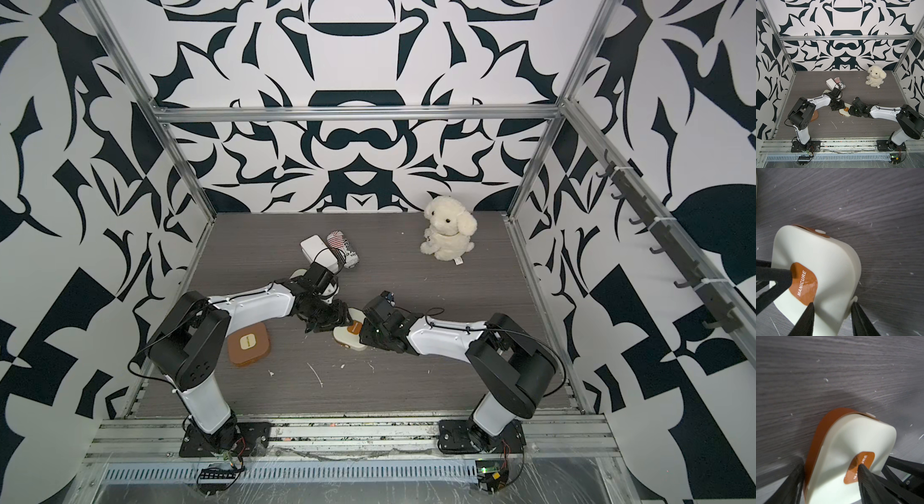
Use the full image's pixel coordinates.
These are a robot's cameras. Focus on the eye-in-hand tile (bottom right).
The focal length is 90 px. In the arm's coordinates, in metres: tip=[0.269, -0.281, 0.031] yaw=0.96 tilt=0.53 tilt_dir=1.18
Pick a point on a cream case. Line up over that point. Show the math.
Cream case: pixel (852, 440)
Going straight down, the gripper lands at: (829, 470)
Error right in the image ≈ 0.016 m
Error up in the image ≈ 0.034 m
Image right, in the arm's axes = (cos(yaw), sin(yaw)) = (cos(0.96), sin(0.96)) = (0.574, 0.819)
Image up, in the arm's axes = (-sin(yaw), cos(yaw)) = (-0.819, 0.574)
Move = error right × image right + error up × image up = 0.016 × (0.574, 0.819) + 0.034 × (-0.819, 0.574) = (-0.019, 0.033) m
Target = tip + move = (0.269, -0.281) + (-0.019, 0.033) = (0.250, -0.248) m
Length of the move = √((-0.019)² + 0.033²) = 0.038 m
Lined up before the move (within 0.02 m)? 0.038 ≥ 0.02, so no
